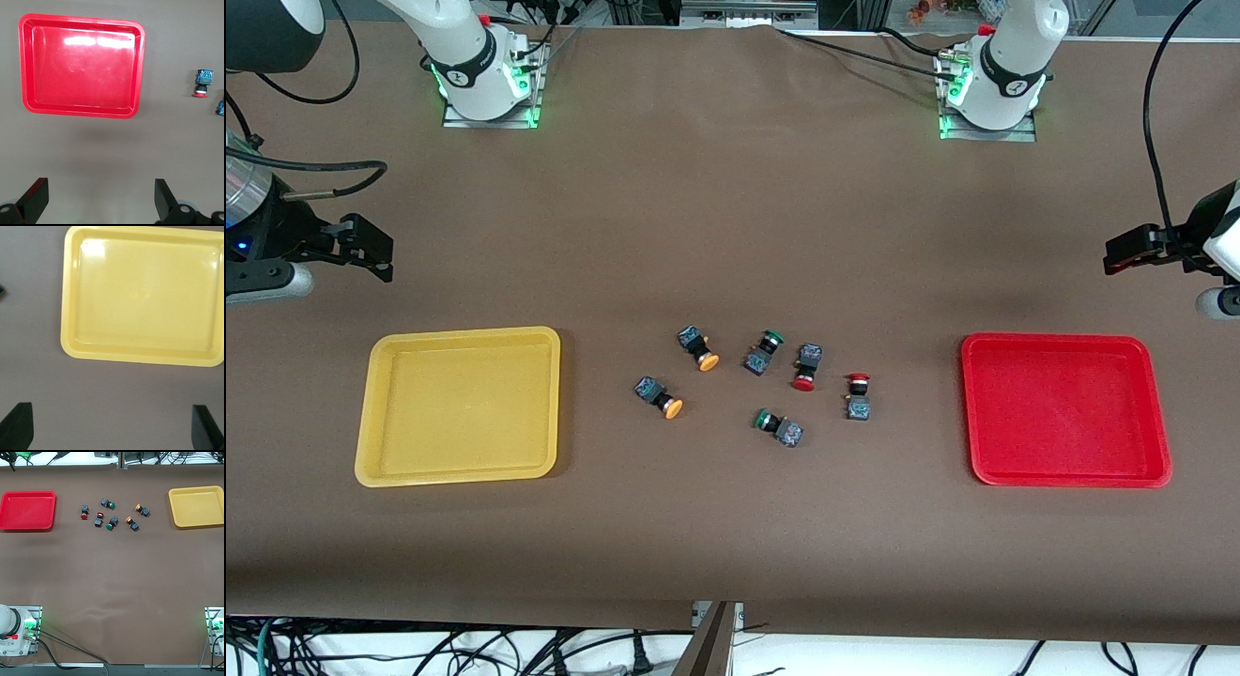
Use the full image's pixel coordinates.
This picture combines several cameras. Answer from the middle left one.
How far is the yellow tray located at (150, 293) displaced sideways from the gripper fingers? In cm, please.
5.0 right

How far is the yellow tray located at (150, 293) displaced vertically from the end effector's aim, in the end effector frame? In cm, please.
5.1 up

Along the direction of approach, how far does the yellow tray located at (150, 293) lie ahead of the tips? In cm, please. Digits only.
39.8

